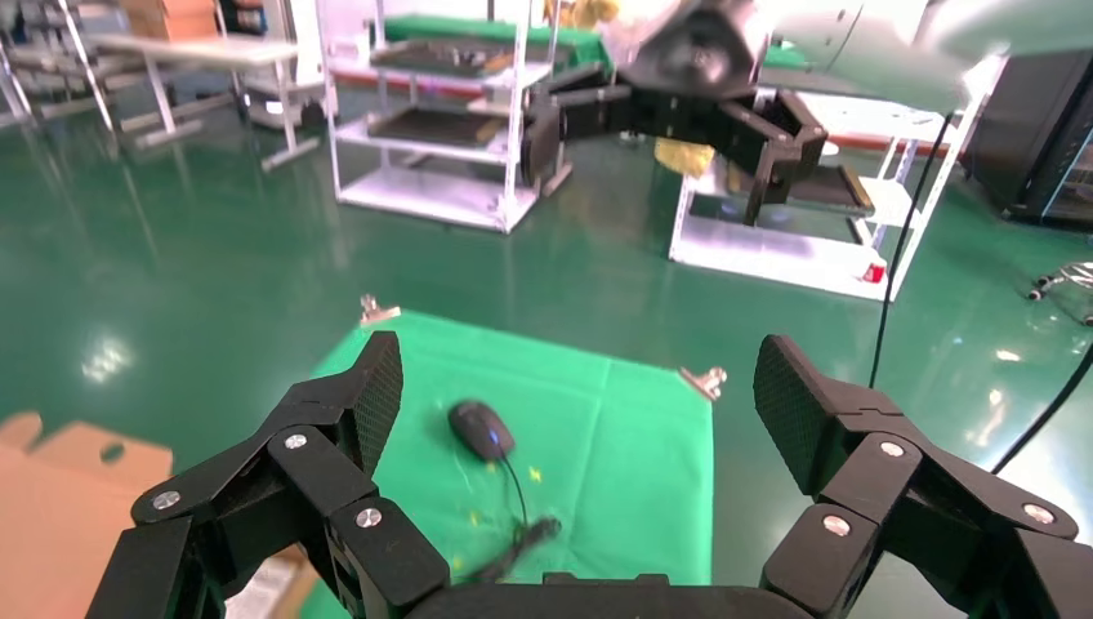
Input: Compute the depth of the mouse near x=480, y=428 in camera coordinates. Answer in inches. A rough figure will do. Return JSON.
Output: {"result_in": 28}
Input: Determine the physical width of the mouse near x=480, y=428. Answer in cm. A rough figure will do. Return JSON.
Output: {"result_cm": 6}
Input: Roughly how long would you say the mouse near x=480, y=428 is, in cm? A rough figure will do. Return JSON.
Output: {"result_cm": 9}
